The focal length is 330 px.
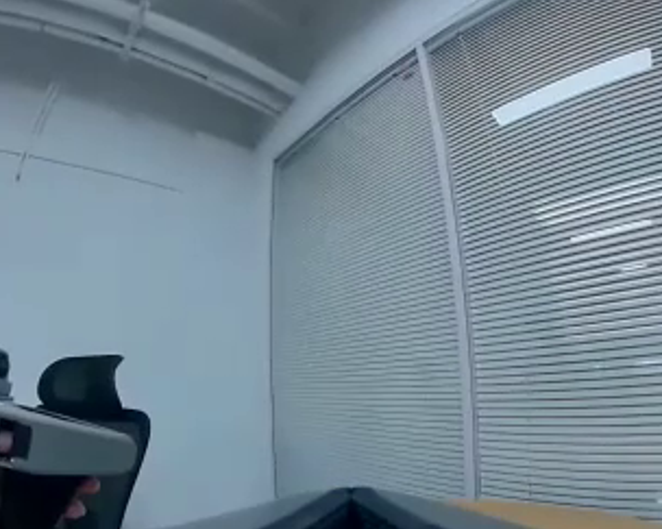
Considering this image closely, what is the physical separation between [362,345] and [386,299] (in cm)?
20.3

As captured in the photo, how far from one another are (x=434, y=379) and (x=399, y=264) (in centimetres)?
42.7

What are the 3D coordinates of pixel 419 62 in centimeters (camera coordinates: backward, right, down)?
(-131.1, 35.0, -87.1)

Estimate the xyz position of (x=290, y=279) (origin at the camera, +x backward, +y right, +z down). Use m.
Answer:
(-1.690, -0.206, 0.075)

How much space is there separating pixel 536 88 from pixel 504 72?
0.15 metres

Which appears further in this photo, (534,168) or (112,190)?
(112,190)

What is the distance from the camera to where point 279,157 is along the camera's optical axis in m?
2.02

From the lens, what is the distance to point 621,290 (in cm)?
61.2

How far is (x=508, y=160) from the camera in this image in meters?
0.92

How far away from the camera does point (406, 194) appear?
121.6cm

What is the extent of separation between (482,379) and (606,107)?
2.788 feet

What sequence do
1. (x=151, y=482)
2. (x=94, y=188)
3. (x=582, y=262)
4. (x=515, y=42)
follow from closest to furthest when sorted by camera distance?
1. (x=582, y=262)
2. (x=515, y=42)
3. (x=151, y=482)
4. (x=94, y=188)

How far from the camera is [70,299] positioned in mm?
1364

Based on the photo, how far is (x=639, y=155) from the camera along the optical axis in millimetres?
634

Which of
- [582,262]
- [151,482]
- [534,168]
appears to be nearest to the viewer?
[582,262]

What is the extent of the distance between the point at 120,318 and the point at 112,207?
23.64 inches

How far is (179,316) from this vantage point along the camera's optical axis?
1.62 metres

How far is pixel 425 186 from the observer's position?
115.5 centimetres

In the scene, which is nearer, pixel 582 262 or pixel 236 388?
pixel 582 262

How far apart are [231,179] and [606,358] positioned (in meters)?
2.13

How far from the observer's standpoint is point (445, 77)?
3.895ft

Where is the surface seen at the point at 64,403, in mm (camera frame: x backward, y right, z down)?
(-795, -816, 374)

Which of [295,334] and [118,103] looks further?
[118,103]
